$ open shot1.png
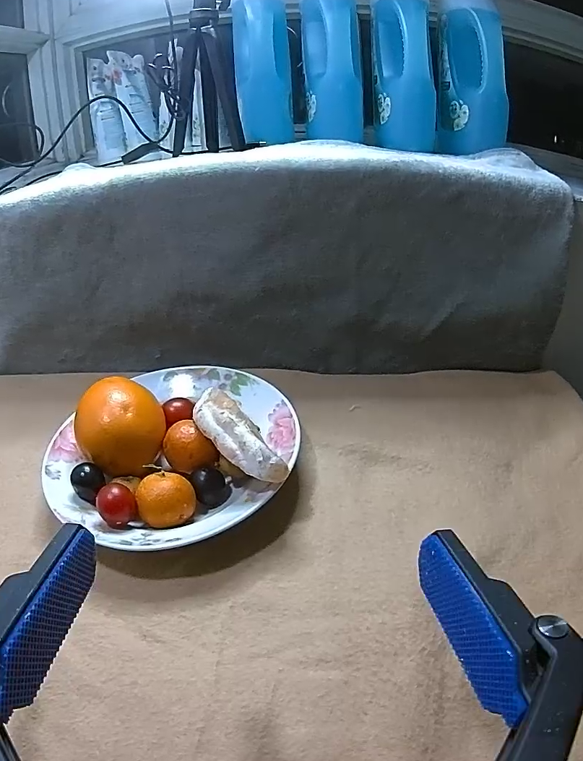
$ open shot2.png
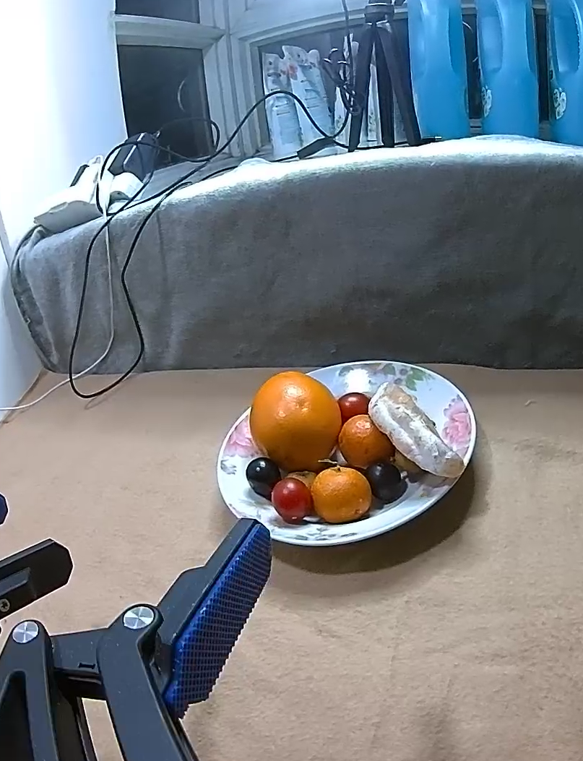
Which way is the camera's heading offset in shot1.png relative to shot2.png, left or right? right
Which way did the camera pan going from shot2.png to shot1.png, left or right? right
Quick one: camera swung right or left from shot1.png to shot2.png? left
